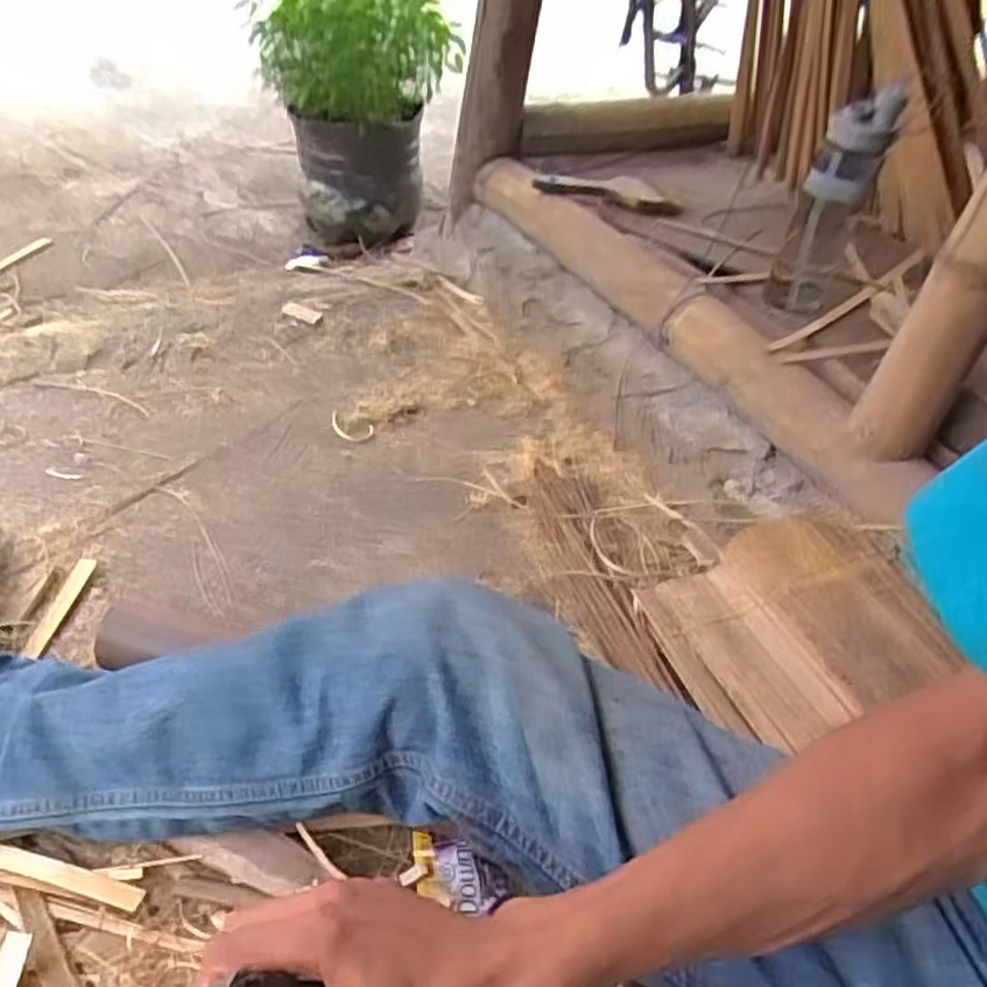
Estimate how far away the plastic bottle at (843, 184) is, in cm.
94.9
